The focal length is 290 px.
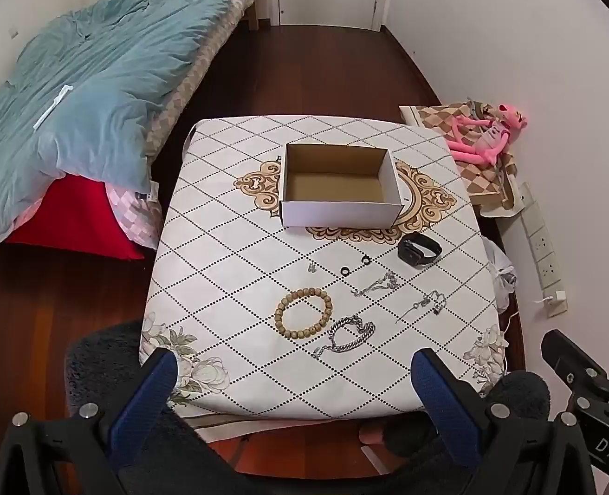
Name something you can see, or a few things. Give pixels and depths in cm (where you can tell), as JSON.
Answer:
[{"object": "empty white cardboard box", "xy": [339, 185], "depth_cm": 49.0}, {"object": "wooden bead bracelet", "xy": [303, 313]}, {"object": "black wristband", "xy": [420, 250], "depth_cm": 40.6}, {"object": "blue duvet", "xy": [72, 104], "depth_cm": 37.7}, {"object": "patterned table", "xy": [234, 248], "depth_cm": 43.1}, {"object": "silver chain bracelet", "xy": [348, 333]}]

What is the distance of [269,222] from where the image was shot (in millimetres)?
454

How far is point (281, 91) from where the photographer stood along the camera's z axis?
4.462ft

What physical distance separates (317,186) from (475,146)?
0.759 meters

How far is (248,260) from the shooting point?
0.422 metres

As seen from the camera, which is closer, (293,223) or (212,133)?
(293,223)

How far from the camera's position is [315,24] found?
191.0 centimetres

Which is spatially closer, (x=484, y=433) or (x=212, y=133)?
(x=484, y=433)

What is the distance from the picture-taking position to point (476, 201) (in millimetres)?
793

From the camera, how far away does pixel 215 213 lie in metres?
0.460

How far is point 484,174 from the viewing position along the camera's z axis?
84.6 cm

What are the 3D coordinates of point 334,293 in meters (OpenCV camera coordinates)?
(0.043, 0.066, 0.404)

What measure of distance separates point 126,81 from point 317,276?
0.570 m

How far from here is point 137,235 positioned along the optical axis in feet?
1.941

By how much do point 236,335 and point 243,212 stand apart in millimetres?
202

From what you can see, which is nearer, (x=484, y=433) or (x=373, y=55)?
(x=484, y=433)

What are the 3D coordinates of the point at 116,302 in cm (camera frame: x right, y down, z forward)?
(-64.8, 18.1, 81.7)

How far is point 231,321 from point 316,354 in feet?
0.415
